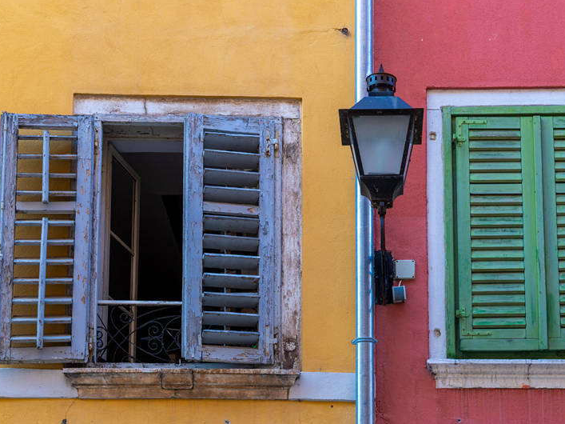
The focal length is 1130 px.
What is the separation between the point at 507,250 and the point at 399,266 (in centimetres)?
64

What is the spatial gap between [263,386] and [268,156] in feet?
4.33

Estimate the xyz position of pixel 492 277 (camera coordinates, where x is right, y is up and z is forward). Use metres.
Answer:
(1.21, -0.38, 6.49)

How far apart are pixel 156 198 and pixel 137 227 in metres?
1.98

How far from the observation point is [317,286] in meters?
6.44

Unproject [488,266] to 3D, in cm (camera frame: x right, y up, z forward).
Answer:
(119, -32, 650)

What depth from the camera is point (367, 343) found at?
627 cm

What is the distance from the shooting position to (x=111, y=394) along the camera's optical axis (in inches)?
248

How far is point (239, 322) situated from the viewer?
633 cm

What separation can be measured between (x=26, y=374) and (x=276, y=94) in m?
2.14

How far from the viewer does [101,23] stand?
268 inches

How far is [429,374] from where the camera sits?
637cm

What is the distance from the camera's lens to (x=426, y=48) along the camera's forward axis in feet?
22.3

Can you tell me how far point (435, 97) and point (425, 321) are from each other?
53.1 inches

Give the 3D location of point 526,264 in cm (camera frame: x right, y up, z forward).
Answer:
(140, -30, 649)

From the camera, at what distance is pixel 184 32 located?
6795 mm

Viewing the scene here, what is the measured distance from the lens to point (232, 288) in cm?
639

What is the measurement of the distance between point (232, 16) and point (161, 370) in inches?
84.7
